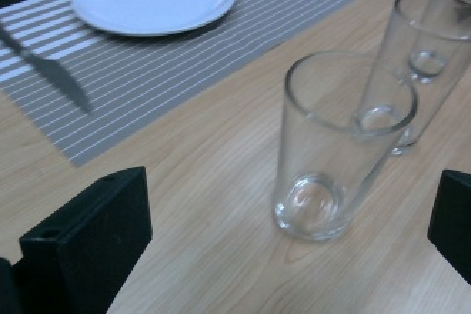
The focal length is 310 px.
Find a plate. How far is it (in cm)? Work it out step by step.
Pixel: (144, 17)
Endpoints: (79, 17), (219, 17)
Size in pixels = 219 - 79 = 140 px
Real size ~ 16.1 cm
Depth = focal length * real size / size in pixels = 310 * 16.1 / 140 = 35.6 cm
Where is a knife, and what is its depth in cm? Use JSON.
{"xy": [47, 67], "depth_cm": 32.3}
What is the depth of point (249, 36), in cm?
37.3
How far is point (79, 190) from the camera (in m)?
0.24
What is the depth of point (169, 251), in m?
0.21
